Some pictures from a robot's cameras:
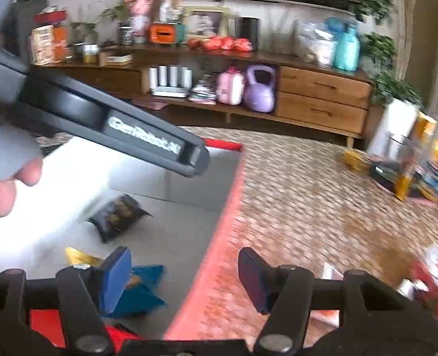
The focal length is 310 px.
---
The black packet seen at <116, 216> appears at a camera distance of 14.3 in.
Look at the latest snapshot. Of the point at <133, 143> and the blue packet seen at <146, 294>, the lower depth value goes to the point at <133, 143>.
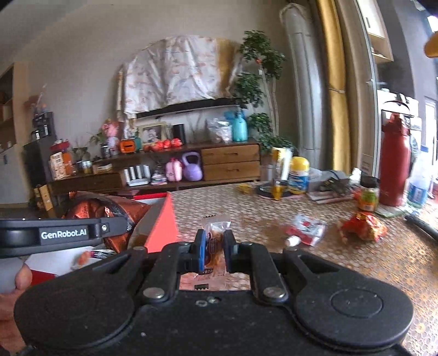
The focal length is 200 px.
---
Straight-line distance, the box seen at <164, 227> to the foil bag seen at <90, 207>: 6.9 in.
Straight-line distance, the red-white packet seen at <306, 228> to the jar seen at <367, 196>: 8.5 in.
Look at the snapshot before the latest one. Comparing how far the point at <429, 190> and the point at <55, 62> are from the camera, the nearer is the point at <429, 190>.
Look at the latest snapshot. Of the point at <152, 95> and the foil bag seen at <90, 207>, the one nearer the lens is the foil bag seen at <90, 207>.
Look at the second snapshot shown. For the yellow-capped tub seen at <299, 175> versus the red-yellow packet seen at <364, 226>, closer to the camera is the red-yellow packet.
